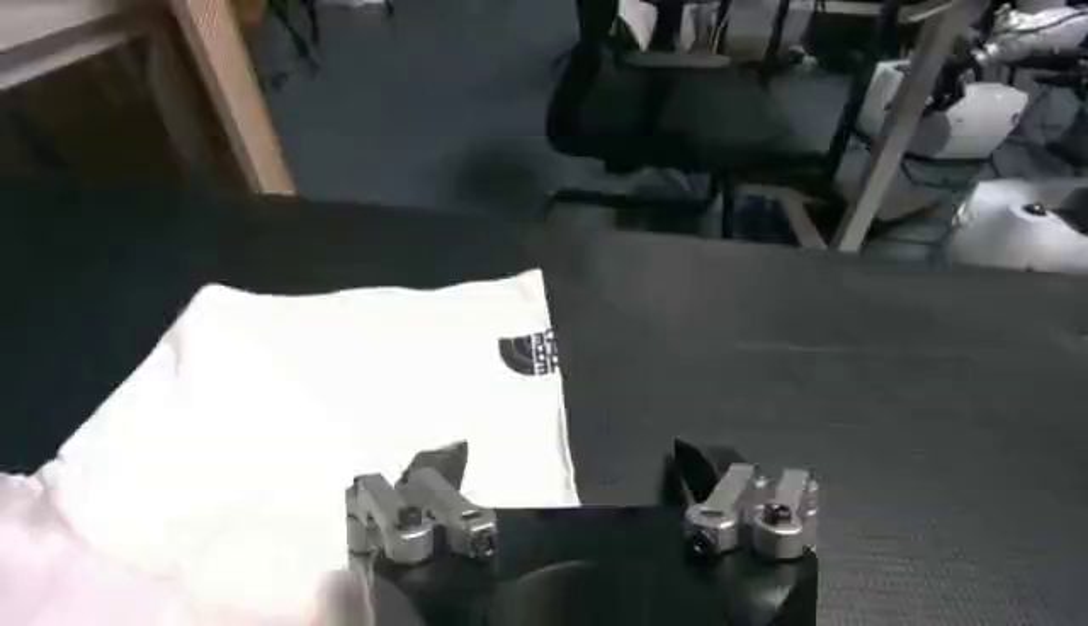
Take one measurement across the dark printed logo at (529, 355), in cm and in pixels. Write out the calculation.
Actual size ≈ 2.5 cm
Edges: (504, 360), (556, 350)
Size in the image = sqrt((556 - 504)^2 + (360 - 350)^2) = 53 px
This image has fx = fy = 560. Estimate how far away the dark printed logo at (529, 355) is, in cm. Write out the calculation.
Distance from the camera = focal length * actual size / size in the image = 560 * 2.5 / 53 = 26.4 cm
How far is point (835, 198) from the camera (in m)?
2.040
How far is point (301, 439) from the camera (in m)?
0.226
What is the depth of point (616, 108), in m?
1.264
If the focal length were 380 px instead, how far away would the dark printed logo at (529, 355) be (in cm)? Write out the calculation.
Distance from the camera = focal length * actual size / size in the image = 380 * 2.5 / 53 = 17.9 cm
